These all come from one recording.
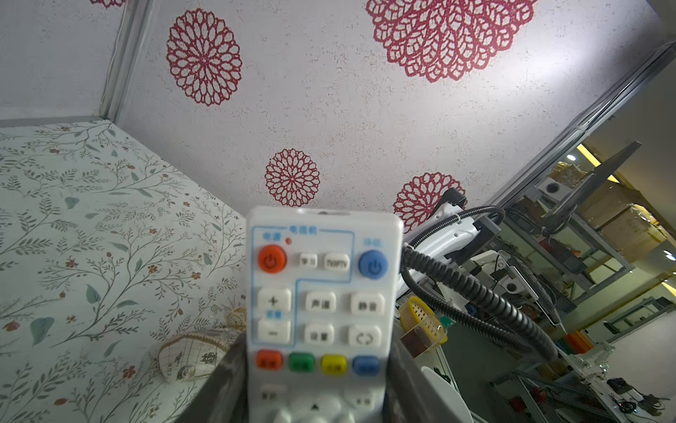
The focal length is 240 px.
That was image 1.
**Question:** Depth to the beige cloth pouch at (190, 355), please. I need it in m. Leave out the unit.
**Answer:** 0.340

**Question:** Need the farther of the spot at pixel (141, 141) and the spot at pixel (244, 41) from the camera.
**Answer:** spot at pixel (141, 141)

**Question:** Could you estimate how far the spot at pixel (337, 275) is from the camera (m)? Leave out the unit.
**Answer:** 0.072

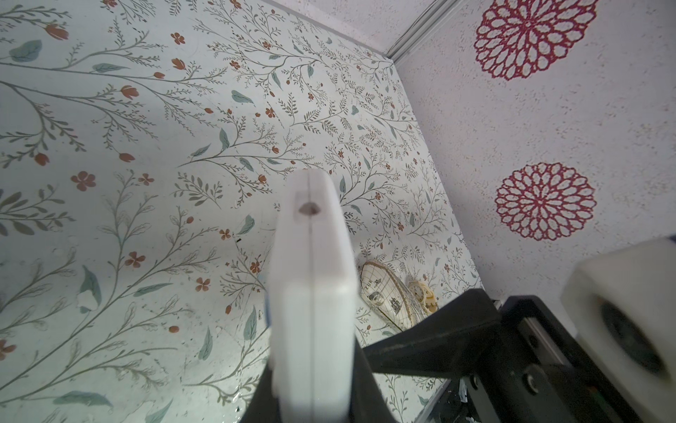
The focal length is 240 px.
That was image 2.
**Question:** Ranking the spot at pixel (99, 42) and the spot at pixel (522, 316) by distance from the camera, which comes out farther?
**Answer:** spot at pixel (99, 42)

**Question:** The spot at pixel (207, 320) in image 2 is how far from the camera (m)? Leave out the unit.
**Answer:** 0.235

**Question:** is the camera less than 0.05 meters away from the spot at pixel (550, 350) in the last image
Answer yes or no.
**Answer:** no

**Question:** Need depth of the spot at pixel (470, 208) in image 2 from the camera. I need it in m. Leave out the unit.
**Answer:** 0.661

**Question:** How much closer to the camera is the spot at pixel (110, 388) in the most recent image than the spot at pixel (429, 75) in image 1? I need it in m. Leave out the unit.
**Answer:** 0.383

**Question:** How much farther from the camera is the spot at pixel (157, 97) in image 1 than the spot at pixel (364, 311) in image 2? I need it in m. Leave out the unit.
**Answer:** 0.322

